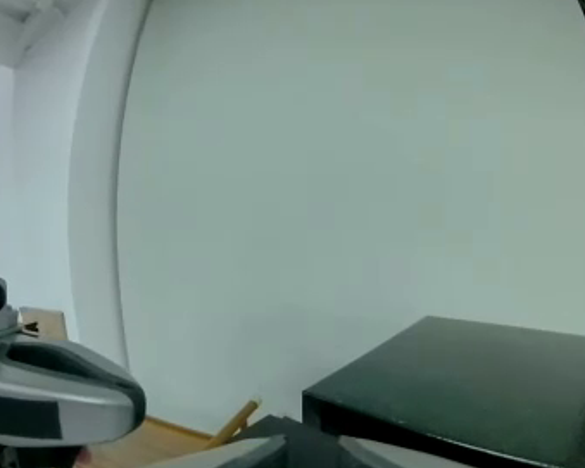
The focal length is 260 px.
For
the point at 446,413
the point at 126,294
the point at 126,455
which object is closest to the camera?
the point at 446,413

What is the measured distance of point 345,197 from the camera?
71.3 cm

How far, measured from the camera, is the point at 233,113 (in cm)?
85.1

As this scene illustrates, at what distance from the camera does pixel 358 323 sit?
0.668m

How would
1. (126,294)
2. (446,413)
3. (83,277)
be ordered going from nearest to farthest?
1. (446,413)
2. (83,277)
3. (126,294)

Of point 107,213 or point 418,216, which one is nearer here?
point 418,216

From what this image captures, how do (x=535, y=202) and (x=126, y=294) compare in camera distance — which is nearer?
(x=535, y=202)

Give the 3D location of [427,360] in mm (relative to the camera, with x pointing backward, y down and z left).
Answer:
(-204, 112, -127)

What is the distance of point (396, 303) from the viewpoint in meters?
0.644

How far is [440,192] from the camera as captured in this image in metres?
0.639

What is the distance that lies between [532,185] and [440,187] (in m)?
0.264

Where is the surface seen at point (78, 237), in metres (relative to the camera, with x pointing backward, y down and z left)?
(-0.847, -0.033, 0.790)

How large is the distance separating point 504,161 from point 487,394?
2.315ft

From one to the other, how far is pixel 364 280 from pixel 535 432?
0.600 meters

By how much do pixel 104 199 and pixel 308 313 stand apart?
0.915 m

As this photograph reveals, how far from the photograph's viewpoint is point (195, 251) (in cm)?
85.3

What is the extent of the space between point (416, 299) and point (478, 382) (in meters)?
0.518

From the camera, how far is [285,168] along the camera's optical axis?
30.54 inches

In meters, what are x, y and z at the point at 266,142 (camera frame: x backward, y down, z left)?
(-0.802, -0.276, 0.078)

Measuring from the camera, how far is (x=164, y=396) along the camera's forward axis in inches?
34.20

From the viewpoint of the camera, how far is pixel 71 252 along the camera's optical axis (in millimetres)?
814

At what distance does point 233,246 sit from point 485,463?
31.01 inches

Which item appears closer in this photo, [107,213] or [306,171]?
[306,171]
